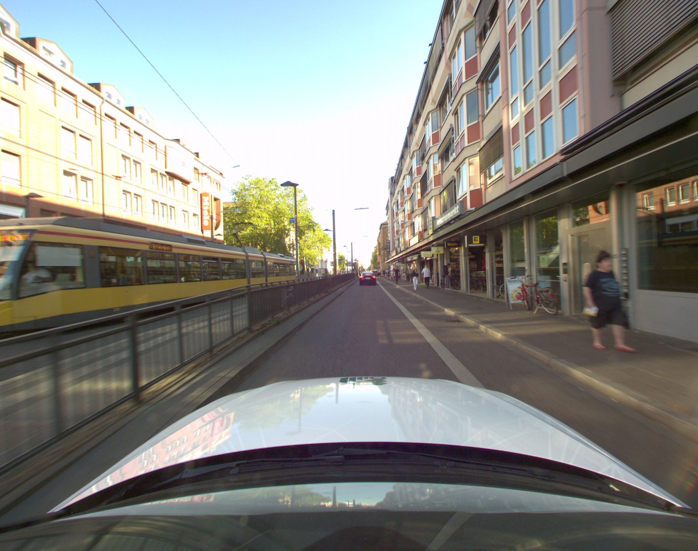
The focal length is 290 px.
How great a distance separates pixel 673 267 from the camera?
18.2 ft

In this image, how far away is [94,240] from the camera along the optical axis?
886 cm

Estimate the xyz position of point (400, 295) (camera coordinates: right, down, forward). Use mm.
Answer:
(3554, 1343, 19251)

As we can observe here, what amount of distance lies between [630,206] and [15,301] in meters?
14.2

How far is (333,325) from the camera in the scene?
26.8ft

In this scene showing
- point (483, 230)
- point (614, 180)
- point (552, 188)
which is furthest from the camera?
point (483, 230)

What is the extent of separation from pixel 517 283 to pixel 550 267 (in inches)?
41.7

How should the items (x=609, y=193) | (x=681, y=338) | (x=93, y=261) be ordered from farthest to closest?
1. (x=93, y=261)
2. (x=609, y=193)
3. (x=681, y=338)

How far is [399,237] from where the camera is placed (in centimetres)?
4594

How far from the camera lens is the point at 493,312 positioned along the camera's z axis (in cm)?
918

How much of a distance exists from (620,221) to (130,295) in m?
13.8

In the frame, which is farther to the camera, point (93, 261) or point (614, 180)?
point (93, 261)

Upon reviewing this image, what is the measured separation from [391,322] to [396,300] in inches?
293

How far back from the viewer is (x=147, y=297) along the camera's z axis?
10759 mm

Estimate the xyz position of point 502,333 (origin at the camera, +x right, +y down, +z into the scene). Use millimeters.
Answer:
(3462, 1293, 6316)

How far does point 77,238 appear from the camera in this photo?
8.44m

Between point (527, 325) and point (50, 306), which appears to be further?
point (50, 306)

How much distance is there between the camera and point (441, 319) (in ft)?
29.6

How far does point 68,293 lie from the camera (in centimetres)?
815

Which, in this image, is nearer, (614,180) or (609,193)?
(614,180)

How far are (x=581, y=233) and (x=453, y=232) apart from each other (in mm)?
7235

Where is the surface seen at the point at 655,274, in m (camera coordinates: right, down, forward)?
(6.27, -0.02, 5.58)

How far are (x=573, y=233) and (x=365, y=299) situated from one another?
35.8 ft
